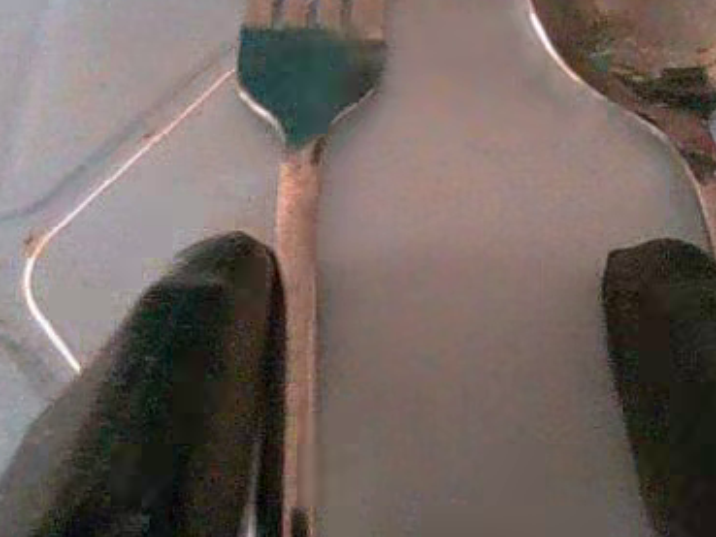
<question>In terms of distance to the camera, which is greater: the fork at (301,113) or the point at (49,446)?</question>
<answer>The fork at (301,113), by depth.</answer>
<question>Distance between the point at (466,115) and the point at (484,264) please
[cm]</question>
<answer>About 2.5 centimetres.</answer>
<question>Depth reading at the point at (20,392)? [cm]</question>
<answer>The camera is 9.9 centimetres from the point at (20,392).</answer>
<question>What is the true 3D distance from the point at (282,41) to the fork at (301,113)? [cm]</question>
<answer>Best guess: 1.4 centimetres.</answer>
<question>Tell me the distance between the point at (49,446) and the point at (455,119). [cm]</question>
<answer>About 7.4 centimetres.</answer>
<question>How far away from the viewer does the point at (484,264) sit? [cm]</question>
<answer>That's 10.5 centimetres.</answer>
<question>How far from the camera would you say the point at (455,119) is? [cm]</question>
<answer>The camera is 11.5 centimetres from the point at (455,119).</answer>
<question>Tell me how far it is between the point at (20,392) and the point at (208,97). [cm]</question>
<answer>Somewhere around 5.0 centimetres.</answer>
